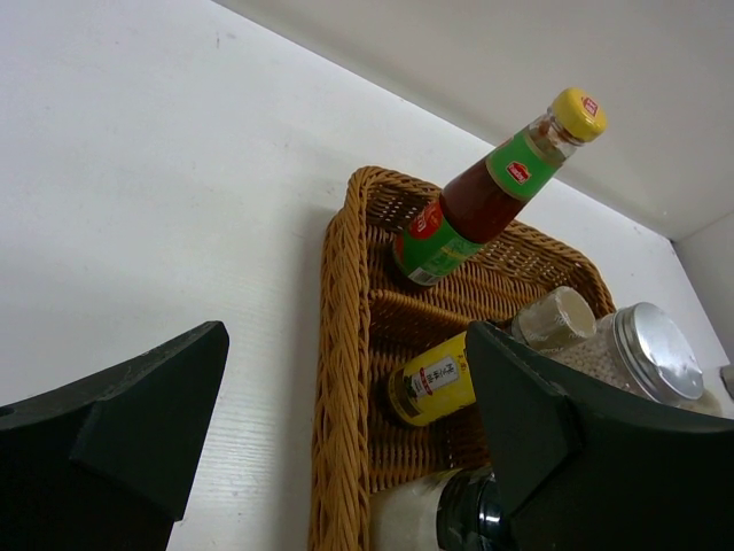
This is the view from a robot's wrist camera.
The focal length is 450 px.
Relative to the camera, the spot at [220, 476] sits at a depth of 9.8 inches.
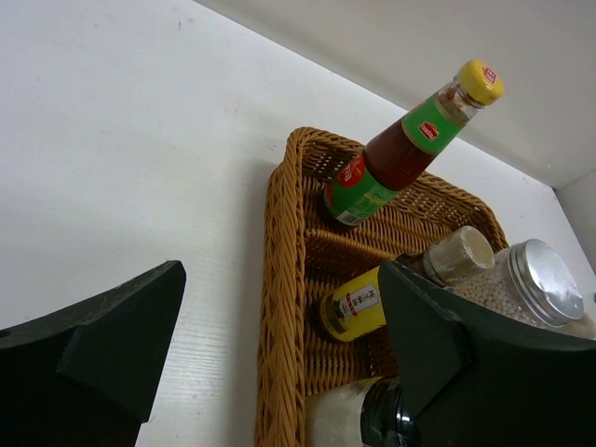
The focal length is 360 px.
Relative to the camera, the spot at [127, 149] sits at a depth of 12.3 inches.
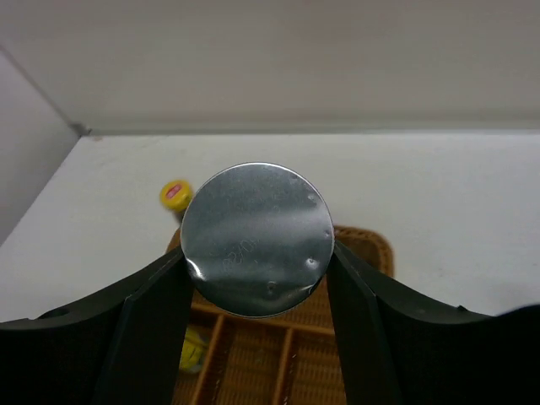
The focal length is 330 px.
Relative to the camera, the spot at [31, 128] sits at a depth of 29.6 inches.
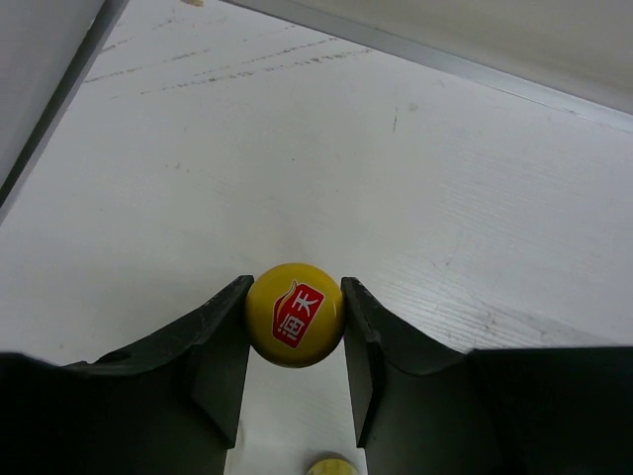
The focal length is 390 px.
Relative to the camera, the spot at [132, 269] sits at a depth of 12.9 inches.
